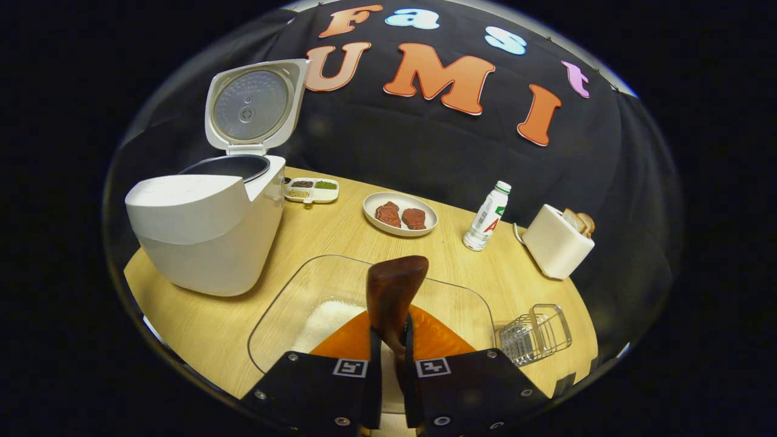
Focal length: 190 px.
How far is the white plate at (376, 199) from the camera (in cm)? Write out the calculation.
Real size ≈ 20.5 cm
Edge pixels: (363, 205), (436, 223)
Size in pixels = √((436 - 363)² + (223 - 205)²) = 75 px
Distance from the camera = focal length · real size / size in pixels = 190 · 20.5 / 75 = 51.9 cm
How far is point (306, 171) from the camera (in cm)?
72.7
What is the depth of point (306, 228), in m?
0.405
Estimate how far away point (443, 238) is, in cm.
47.9
